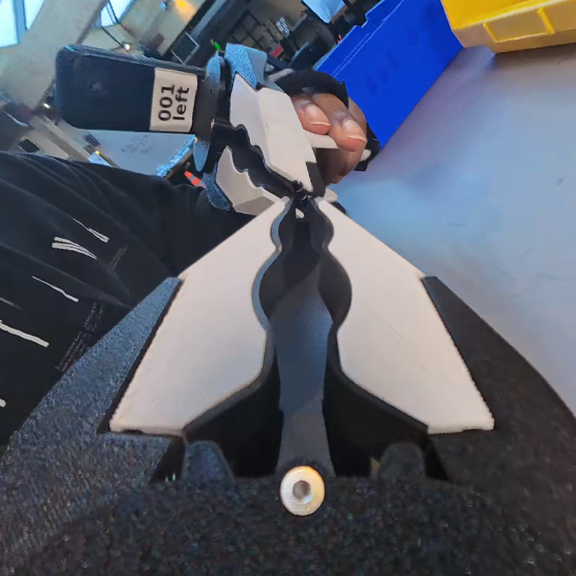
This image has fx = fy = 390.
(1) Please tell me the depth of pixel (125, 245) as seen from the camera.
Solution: 0.380 m, roughly.
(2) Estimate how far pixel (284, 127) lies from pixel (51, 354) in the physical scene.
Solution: Estimated: 0.221 m.
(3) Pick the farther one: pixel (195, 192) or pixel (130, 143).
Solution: I'd go with pixel (130, 143).
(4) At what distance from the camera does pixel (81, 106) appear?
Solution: Pixel (81, 106) sits about 0.214 m away.
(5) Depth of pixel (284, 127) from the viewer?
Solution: That's 0.163 m.
